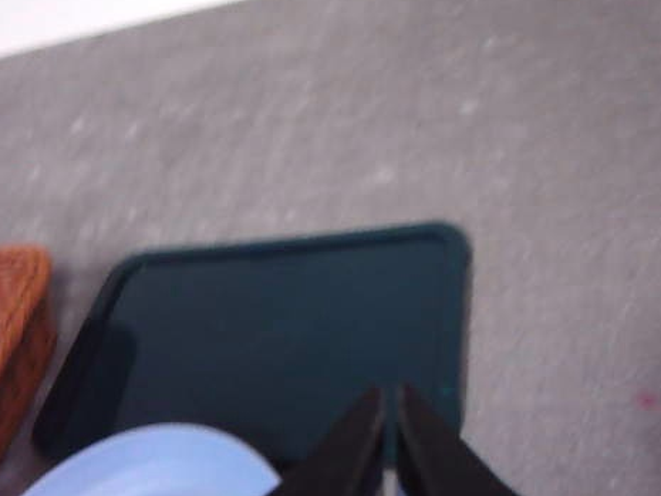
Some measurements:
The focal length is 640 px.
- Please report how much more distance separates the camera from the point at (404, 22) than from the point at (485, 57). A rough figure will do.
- 3 inches.
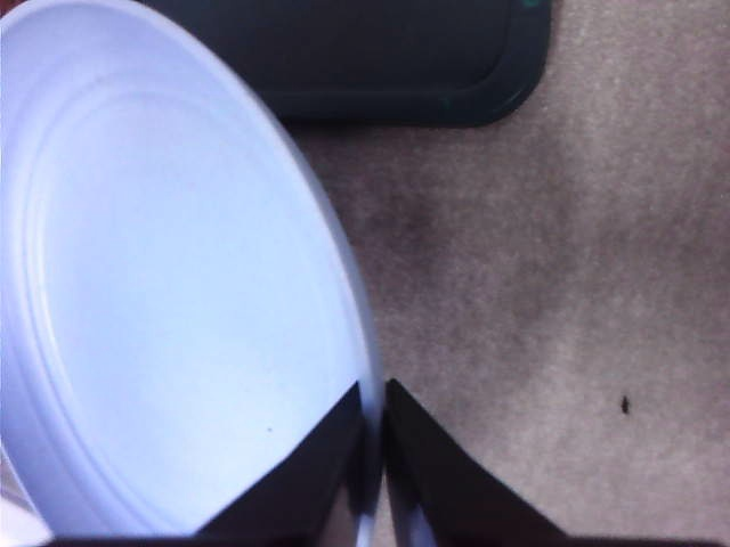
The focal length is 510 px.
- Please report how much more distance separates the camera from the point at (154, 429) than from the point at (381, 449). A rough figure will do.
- 3 inches.
